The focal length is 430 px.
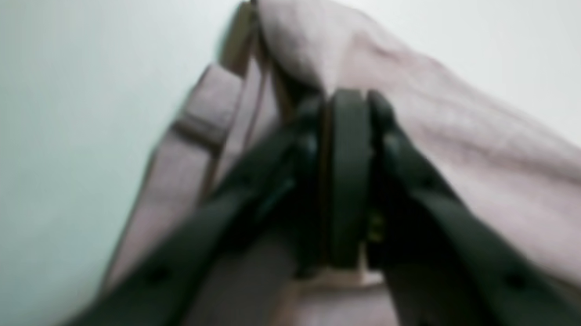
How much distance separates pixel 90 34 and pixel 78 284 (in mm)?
76

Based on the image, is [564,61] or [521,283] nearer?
[521,283]

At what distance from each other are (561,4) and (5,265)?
227 millimetres

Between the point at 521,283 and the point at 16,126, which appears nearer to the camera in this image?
the point at 521,283

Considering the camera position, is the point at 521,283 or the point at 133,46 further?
the point at 133,46

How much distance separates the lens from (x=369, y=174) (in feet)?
0.332

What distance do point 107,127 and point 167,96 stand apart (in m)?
0.020

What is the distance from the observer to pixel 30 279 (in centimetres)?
13.6

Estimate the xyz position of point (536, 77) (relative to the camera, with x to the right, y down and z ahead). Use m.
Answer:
(0.105, -0.037, 0.169)

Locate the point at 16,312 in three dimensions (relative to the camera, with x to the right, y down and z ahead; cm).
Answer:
(-8.0, 4.4, 13.5)

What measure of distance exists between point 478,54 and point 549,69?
0.122 feet

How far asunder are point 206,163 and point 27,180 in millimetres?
51

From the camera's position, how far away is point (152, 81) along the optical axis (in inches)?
5.38

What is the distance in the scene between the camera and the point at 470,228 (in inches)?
2.84

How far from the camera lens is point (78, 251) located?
138 mm

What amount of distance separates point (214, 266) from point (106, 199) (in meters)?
0.083

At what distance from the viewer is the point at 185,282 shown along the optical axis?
0.065 meters

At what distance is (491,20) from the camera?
0.535 feet

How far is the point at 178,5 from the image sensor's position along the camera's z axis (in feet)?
0.449

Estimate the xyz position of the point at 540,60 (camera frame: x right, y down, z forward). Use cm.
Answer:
(10.7, -4.4, 16.9)

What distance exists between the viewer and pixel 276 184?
0.089 m
